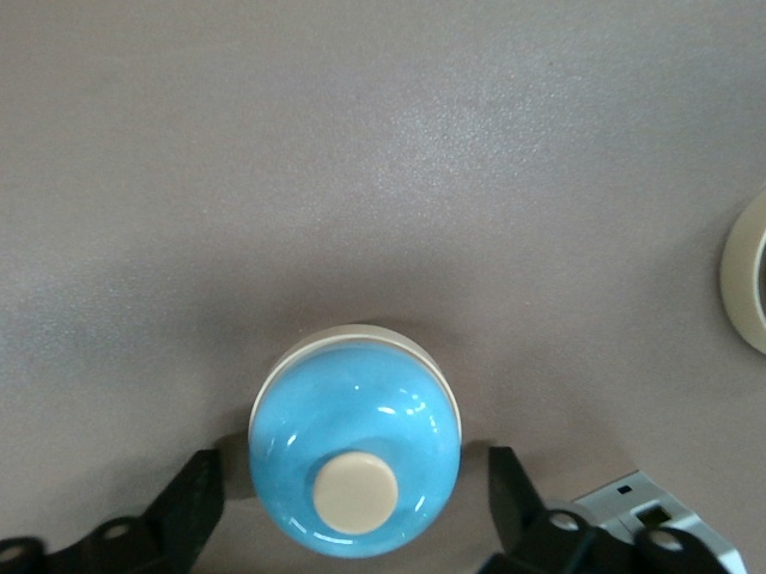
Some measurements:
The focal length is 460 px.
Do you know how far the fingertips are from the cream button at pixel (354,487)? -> 2.2 inches
